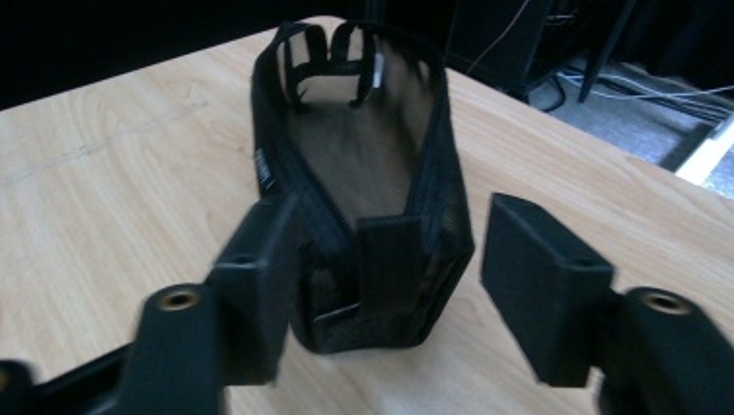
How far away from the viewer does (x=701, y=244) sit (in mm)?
243

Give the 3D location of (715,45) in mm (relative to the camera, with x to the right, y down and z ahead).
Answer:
(1279, -594, 1599)

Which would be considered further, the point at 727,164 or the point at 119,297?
the point at 727,164

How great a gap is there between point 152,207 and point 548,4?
4.231 feet

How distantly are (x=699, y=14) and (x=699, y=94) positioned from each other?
0.288m

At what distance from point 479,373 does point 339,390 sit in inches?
2.31

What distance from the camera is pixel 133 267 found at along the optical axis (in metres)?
0.199

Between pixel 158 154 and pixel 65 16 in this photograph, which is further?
pixel 65 16

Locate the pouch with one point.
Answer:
[367, 141]

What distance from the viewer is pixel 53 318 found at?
0.176m

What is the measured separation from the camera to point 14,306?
17.8 cm

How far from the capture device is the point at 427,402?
0.166 metres

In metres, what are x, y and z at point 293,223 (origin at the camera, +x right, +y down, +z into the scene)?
(-0.016, 0.003, 0.093)

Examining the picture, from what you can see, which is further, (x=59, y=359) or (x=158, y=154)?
(x=158, y=154)

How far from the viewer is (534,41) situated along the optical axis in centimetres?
128.9

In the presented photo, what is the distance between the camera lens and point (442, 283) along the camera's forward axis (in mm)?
155

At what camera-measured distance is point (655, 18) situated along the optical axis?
5.547 feet
